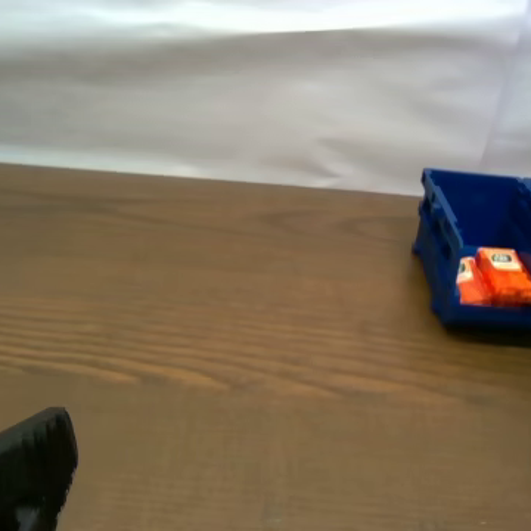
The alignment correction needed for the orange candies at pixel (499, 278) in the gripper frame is 15.2 centimeters to the right and 11.3 centimeters down.
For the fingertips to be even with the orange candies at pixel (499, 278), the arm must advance 29.2 centimeters.
